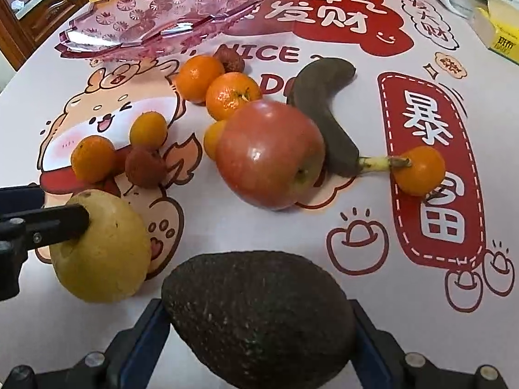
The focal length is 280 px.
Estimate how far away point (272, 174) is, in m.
0.15
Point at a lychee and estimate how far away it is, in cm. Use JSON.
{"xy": [145, 166], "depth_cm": 18.7}
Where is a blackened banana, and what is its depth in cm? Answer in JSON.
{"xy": [327, 113], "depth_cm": 19.2}
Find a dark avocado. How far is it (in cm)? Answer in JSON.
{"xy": [261, 320], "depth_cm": 8.3}
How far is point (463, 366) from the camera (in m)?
0.14
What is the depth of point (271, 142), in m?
0.14
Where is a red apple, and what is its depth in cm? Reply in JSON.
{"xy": [269, 152], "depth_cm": 14.3}
